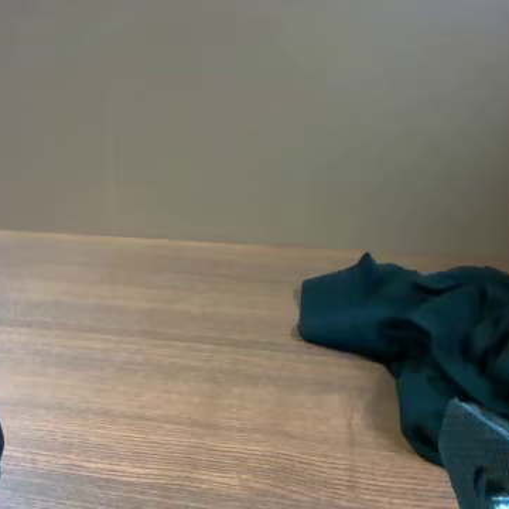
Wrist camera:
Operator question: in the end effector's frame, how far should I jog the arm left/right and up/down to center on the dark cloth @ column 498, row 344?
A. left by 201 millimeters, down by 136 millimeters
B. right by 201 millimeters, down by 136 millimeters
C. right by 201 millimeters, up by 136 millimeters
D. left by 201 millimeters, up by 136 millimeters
B.

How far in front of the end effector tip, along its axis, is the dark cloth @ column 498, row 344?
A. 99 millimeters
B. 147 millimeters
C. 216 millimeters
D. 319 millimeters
C.

